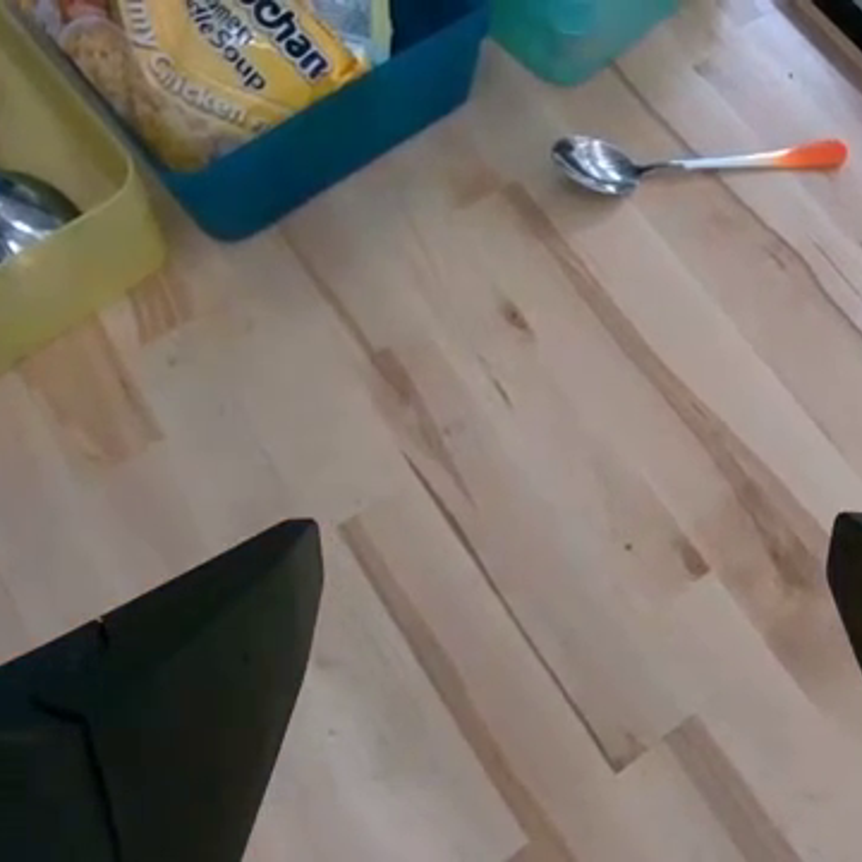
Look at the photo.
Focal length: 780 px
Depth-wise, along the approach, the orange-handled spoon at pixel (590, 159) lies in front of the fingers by 34 centimeters.
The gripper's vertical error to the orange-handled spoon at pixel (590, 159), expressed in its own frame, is 4 centimeters up.
